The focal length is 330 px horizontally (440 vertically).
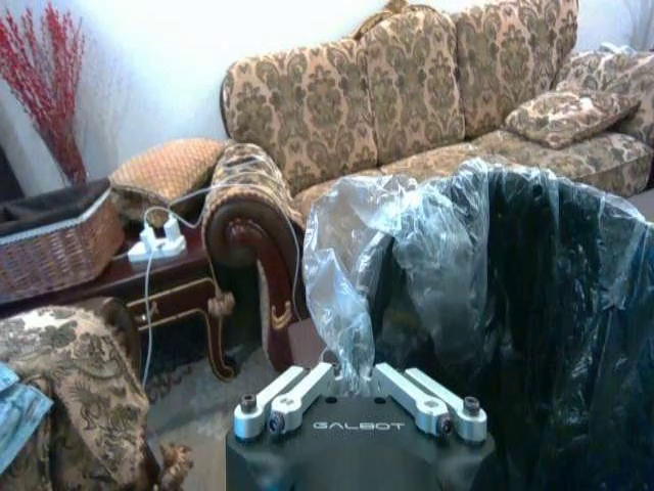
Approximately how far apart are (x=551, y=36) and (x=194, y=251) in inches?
80.87

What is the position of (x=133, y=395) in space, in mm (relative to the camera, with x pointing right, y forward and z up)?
(-450, 752, -250)

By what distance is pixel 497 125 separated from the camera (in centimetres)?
187.1

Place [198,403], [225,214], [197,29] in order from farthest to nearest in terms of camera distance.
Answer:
1. [197,29]
2. [198,403]
3. [225,214]

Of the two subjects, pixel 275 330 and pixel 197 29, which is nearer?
pixel 275 330

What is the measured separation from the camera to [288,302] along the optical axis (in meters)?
1.30

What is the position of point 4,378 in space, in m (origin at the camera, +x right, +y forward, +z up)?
(-0.587, 0.597, -0.176)

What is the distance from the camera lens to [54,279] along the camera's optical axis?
1.21 m

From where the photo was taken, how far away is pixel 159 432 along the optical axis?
1.30 m

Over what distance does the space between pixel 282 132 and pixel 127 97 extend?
85.2cm

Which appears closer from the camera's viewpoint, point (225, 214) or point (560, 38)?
point (225, 214)

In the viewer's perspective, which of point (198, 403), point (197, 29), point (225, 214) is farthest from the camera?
point (197, 29)

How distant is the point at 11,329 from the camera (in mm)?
711

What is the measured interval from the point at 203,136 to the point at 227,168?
0.62 m

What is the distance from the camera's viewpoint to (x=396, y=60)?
1.73m

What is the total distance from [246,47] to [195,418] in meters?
1.42

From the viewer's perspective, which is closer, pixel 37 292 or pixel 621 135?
pixel 37 292

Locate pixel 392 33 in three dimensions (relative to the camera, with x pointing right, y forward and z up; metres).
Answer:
(0.321, 1.714, 0.836)

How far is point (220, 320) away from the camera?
136.6 cm

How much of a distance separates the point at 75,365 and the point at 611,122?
2102 mm

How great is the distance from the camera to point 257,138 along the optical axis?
64.97 inches

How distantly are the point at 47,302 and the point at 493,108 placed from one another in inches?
85.26

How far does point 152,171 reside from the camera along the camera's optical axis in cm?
147.2
